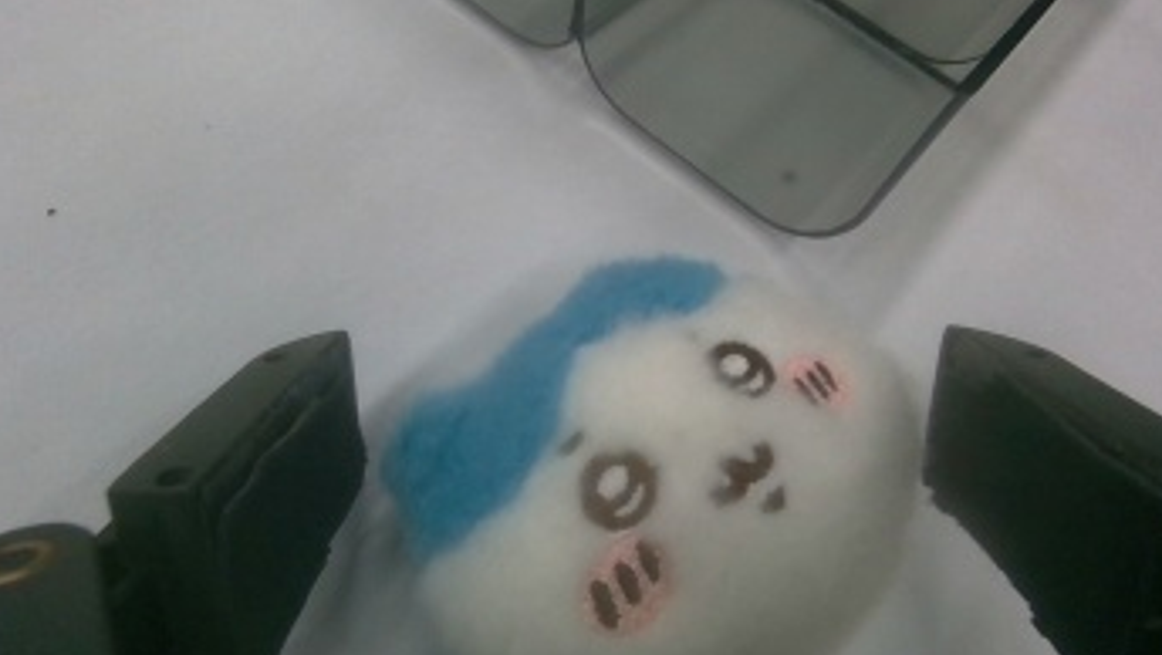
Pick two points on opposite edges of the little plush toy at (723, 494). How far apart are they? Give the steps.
Real size ≈ 6.0 cm
Opposite edges: (393, 494), (910, 494)
Size in pixels = 910 - 393 = 517 px
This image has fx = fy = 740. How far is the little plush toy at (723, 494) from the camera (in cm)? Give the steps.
Depth = focal length * real size / size in pixels = 740 * 6.0 / 517 = 8.6 cm
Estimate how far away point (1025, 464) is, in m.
0.076
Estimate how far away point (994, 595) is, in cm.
11.1
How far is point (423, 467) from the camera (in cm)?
8.7
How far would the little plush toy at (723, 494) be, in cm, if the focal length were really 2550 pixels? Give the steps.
Depth = focal length * real size / size in pixels = 2550 * 6.0 / 517 = 29.6 cm
